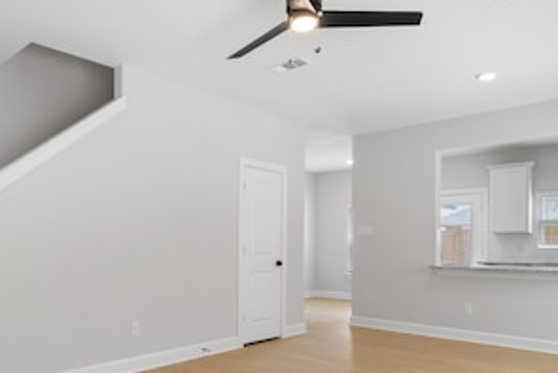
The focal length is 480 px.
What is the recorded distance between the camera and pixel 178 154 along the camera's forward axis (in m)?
4.76

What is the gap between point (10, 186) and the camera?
3287 millimetres

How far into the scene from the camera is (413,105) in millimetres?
5957

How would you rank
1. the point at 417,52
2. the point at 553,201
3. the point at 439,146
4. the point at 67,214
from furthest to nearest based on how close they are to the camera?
the point at 553,201
the point at 439,146
the point at 417,52
the point at 67,214

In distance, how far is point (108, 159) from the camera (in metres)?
4.05

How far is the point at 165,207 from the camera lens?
4.55m

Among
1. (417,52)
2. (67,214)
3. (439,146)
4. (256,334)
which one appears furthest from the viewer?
(439,146)

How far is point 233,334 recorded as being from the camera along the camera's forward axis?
5156 millimetres

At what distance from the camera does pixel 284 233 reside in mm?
6089

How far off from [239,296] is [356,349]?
55.9 inches

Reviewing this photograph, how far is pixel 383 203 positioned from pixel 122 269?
4.04 meters

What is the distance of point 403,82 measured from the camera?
16.8 feet

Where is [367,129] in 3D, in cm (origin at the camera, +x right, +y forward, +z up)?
(111, 705, 71)

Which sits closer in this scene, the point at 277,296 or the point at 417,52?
the point at 417,52

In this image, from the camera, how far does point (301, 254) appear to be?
635 cm

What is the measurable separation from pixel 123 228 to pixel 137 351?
113 centimetres

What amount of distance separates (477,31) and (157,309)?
342 cm

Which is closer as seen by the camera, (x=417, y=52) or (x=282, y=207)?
(x=417, y=52)

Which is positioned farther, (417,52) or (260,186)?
(260,186)

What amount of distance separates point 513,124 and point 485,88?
3.24ft

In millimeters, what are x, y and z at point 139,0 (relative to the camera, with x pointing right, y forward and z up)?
(-940, 3193, 1185)

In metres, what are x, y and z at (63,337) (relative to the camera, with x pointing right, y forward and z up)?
(-1.72, 3.49, -1.20)

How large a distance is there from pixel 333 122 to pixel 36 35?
12.9ft
